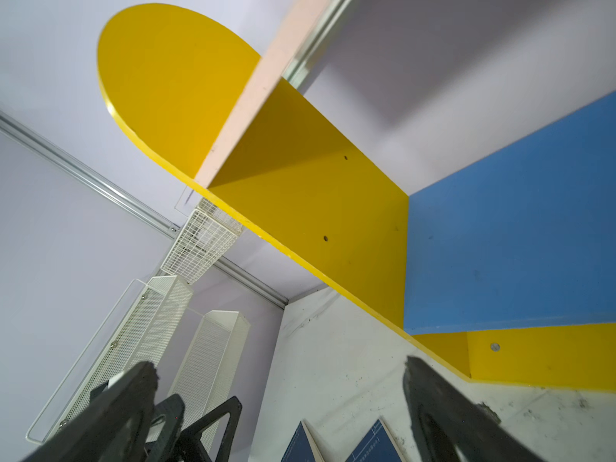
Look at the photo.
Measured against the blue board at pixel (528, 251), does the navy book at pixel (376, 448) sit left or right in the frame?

left

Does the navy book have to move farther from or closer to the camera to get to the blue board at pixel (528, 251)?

closer

